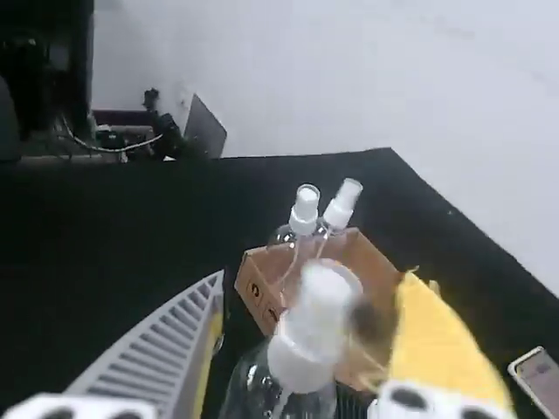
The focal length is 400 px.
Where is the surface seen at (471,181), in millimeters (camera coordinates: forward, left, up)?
(677, -344, 40)

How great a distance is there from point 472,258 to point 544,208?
135mm

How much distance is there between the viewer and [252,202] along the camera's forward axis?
510mm

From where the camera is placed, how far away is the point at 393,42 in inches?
29.88

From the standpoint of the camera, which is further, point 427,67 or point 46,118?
point 46,118

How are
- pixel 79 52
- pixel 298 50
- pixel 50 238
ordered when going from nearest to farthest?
pixel 50 238 < pixel 298 50 < pixel 79 52

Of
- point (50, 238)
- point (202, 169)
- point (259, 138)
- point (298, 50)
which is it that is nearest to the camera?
point (50, 238)

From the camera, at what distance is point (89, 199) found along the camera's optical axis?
434 millimetres

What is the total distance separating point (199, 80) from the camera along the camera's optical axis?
56.64 inches

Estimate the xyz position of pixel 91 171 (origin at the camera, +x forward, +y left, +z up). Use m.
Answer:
(0.468, 0.209, 0.039)

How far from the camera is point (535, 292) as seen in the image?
1.855ft

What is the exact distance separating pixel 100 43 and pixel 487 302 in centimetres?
168.7

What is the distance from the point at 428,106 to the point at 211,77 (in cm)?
84.2

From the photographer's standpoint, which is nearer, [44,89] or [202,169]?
[202,169]

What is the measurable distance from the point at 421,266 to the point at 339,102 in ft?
1.588

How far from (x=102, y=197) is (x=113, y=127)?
153.0 centimetres

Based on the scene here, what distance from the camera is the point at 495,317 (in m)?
0.501

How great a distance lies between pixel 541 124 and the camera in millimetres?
583

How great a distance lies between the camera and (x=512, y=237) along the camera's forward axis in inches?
24.93

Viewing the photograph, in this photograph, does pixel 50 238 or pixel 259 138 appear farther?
pixel 259 138

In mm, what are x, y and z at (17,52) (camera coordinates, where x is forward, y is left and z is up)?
(1582, 1003, 608)

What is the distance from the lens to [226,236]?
45.1 cm
